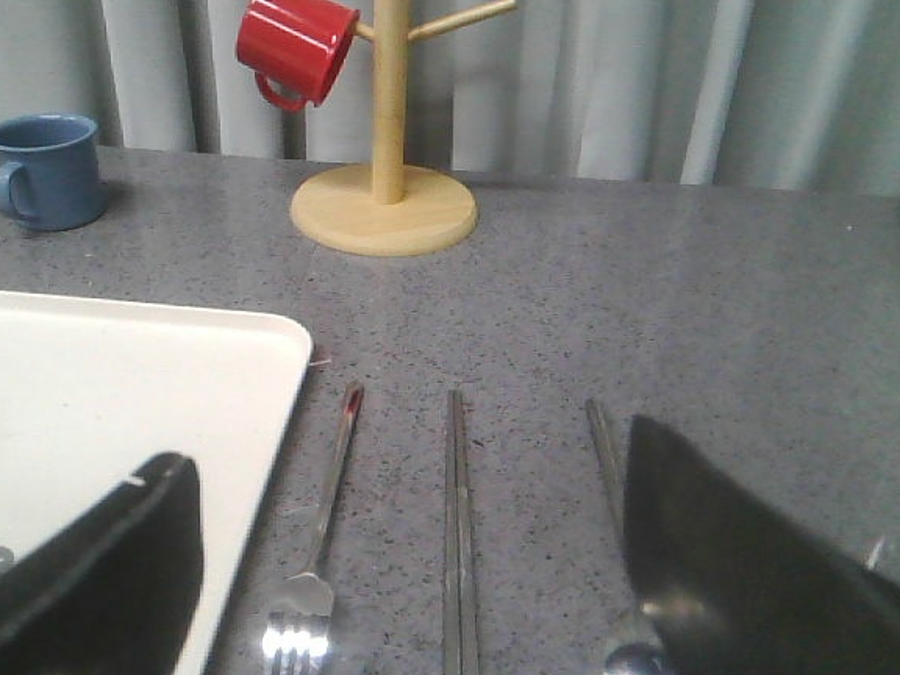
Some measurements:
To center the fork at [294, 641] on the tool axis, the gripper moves 4.5 cm left and 15.7 cm down.
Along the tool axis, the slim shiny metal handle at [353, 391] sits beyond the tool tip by 27.9 cm.
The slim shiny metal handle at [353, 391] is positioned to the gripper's left.
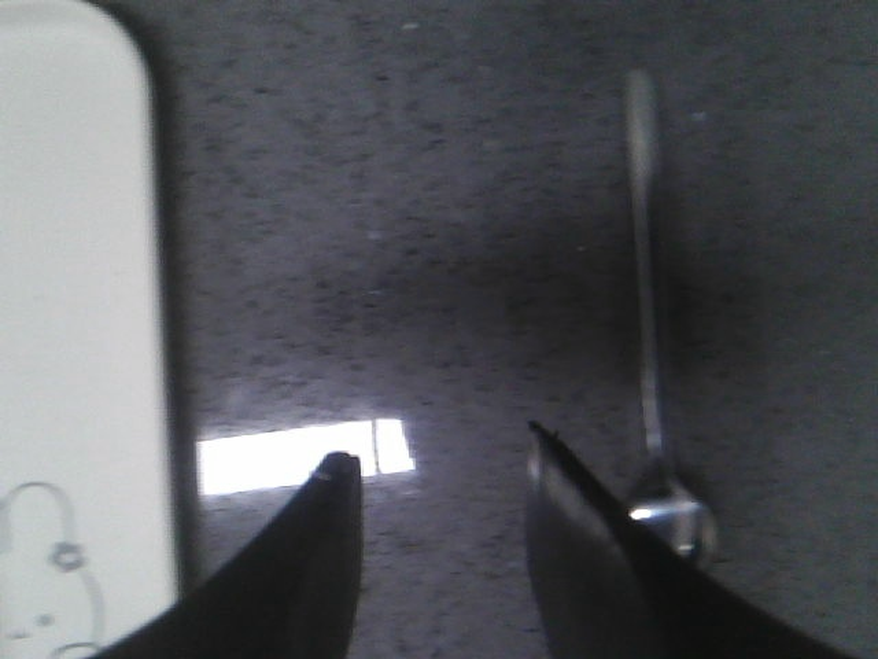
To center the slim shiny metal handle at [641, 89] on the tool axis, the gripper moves 6.5 cm right and 6.1 cm up.
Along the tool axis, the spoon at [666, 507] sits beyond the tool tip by 10.1 cm.
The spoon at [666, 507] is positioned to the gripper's right.
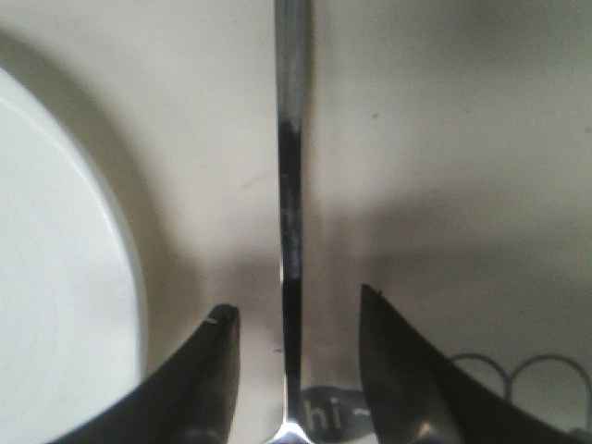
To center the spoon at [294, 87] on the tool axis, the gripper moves 0.3 cm left and 5.8 cm up.
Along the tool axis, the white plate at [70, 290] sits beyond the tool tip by 3.3 cm.
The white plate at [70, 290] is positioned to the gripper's left.
